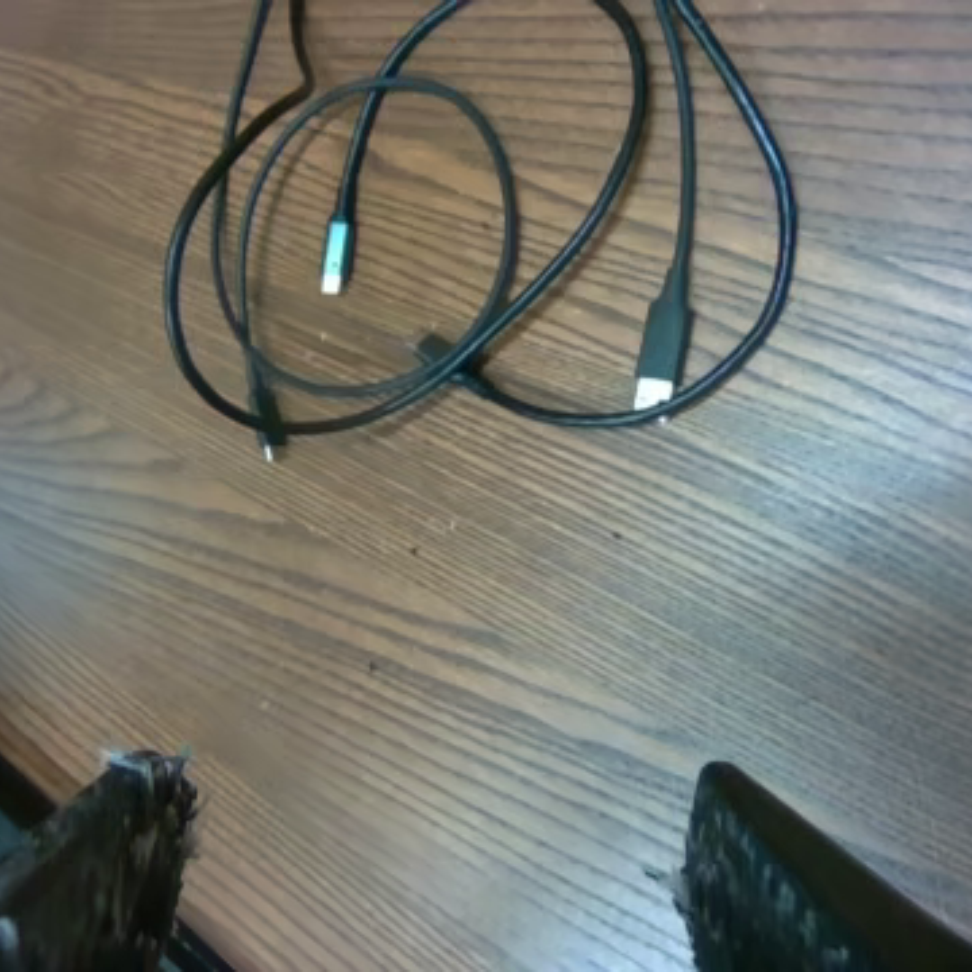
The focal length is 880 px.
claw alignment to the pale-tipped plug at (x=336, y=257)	Left 4.8 centimeters, up 0.6 centimeters
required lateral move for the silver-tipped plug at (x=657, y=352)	Right
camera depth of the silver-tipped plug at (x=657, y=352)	28.9 centimeters
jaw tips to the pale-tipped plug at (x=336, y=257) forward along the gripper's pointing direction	28.9 centimeters
